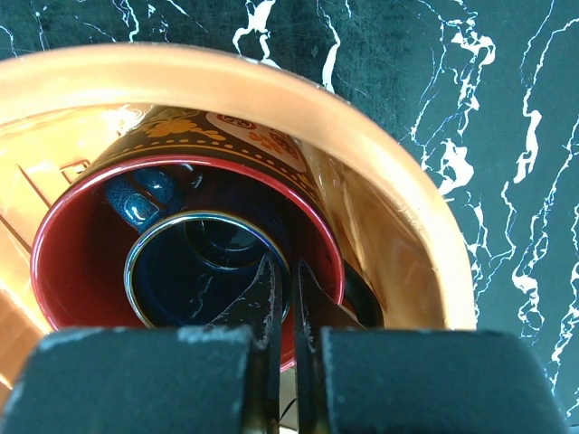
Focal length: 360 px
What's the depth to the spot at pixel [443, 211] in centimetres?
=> ~7.4 cm
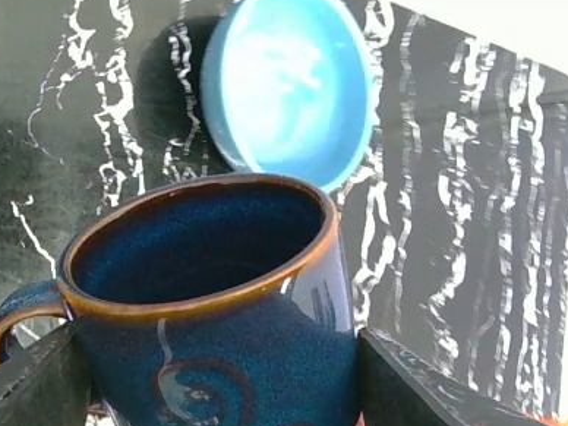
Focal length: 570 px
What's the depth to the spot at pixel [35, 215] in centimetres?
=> ~26.3 cm
